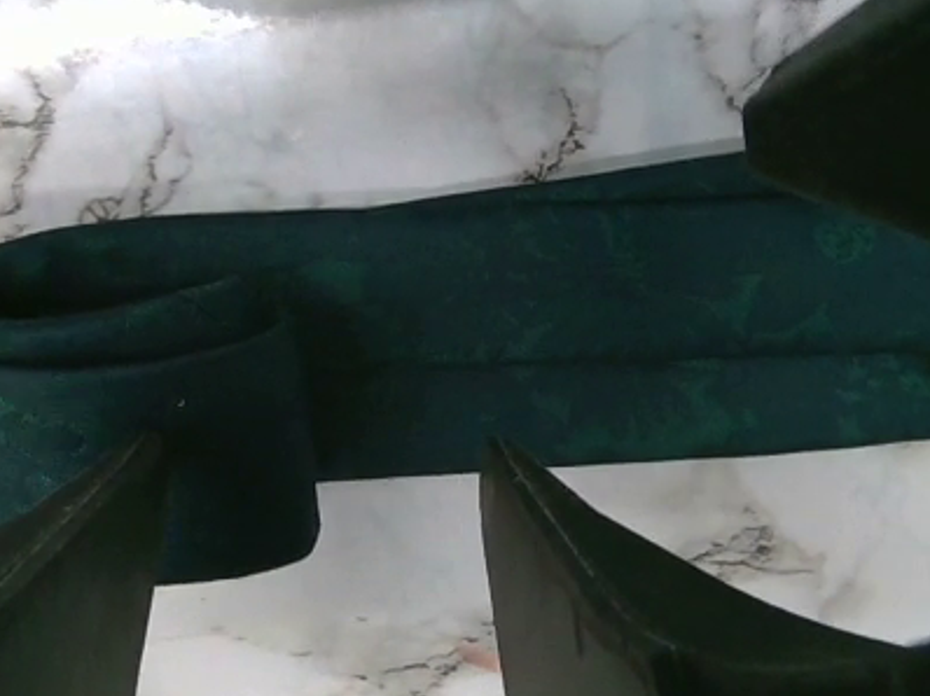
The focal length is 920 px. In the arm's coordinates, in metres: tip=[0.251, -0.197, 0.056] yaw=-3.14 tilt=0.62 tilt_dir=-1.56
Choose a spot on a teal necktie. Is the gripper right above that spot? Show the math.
Teal necktie: pixel (669, 311)
Going straight down, the gripper lands at: (326, 393)
Offset right in the picture ≈ 0.067 m
Offset up in the picture ≈ 0.017 m
Picture right, in the arm's axes = (cos(yaw), sin(yaw)) = (cos(-3.14), sin(-3.14)) = (-1.000, -0.002)
Picture up, in the arm's axes = (-sin(yaw), cos(yaw)) = (0.002, -1.000)
Move = offset right × picture right + offset up × picture up = 0.067 × (-1.000, -0.002) + 0.017 × (0.002, -1.000) = (-0.067, -0.017) m
New position = tip + move = (0.251, -0.197) + (-0.067, -0.017) = (0.184, -0.214) m
Length of the move = √((-0.067)² + (-0.017)²) = 0.069 m
Lined up (within 0.02 m)? 0.069 ≥ 0.02, so no
